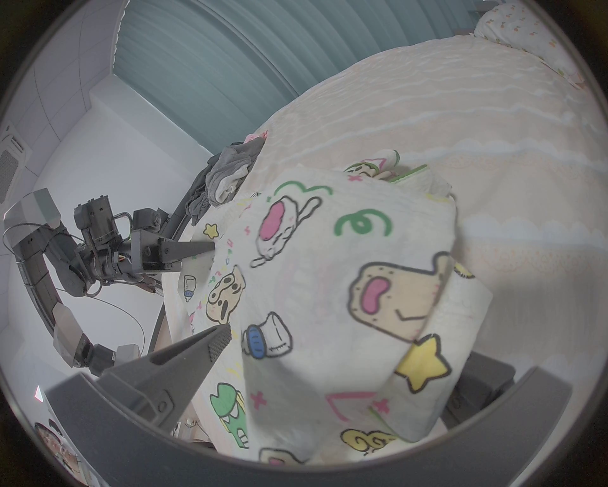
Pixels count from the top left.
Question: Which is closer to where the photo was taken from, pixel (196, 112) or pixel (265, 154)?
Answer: pixel (265, 154)

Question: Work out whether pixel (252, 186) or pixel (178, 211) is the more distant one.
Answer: pixel (178, 211)

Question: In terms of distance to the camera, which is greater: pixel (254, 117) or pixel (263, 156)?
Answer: pixel (254, 117)

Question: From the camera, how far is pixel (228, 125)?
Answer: 1.5 m

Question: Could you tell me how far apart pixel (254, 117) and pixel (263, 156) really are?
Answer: 1.5 m

